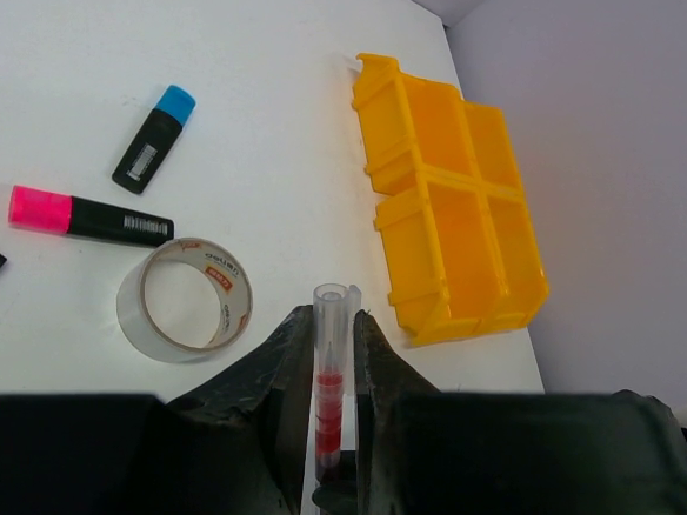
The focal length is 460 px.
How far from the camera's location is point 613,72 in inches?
26.04

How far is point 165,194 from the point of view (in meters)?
0.379

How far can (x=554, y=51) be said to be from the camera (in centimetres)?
72.3

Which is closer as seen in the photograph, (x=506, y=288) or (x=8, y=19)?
(x=8, y=19)

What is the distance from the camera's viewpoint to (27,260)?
30.0 centimetres

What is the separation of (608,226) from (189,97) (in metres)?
0.590

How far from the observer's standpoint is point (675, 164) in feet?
1.987

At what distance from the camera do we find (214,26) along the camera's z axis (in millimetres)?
468

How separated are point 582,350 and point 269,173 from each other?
1.785 ft

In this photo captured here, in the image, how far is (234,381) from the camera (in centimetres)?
8.7

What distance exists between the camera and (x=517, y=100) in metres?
0.768

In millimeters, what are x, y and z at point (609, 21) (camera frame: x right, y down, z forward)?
(386, -341, 664)

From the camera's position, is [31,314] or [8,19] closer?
[31,314]

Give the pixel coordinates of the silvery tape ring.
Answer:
(229, 296)

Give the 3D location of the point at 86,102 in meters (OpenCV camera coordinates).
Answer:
(-0.197, -0.118, 0.358)

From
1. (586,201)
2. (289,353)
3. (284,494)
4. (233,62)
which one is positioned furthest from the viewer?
(586,201)

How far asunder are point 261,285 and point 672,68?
0.614m

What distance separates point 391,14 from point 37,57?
528mm
